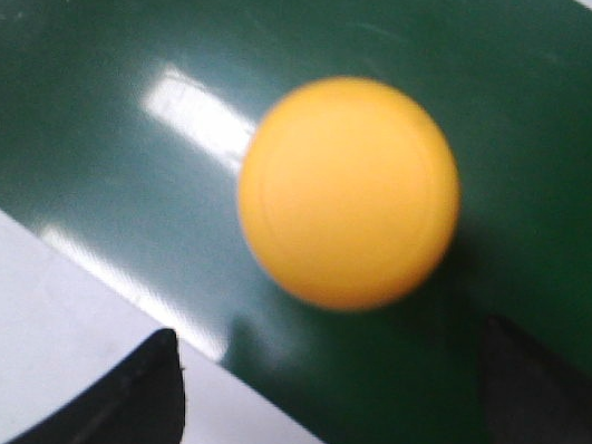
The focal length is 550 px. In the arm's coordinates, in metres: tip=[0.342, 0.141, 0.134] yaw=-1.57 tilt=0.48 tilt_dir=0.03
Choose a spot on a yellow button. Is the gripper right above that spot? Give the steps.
Yellow button: at (348, 182)
Spot straight below the gripper: (339, 341)
Offset right in the picture ≈ 0.002 m
Offset up in the picture ≈ 0.033 m
Picture right, in the arm's axes = (cos(yaw), sin(yaw)) = (cos(-1.57), sin(-1.57)) = (0.001, -1.000)
Picture up, in the arm's axes = (-sin(yaw), cos(yaw)) = (1.000, 0.001)
Move = offset right · picture right + offset up · picture up = 0.002 · (0.001, -1.000) + 0.033 · (1.000, 0.001) = (0.033, -0.002) m
Target = tip + move = (0.342, 0.141) + (0.033, -0.002) = (0.375, 0.139) m
Length of the move = √(0.033² + (-0.002)²) = 0.033 m
Lined up (within 0.02 m)? 0.033 ≥ 0.02, so no
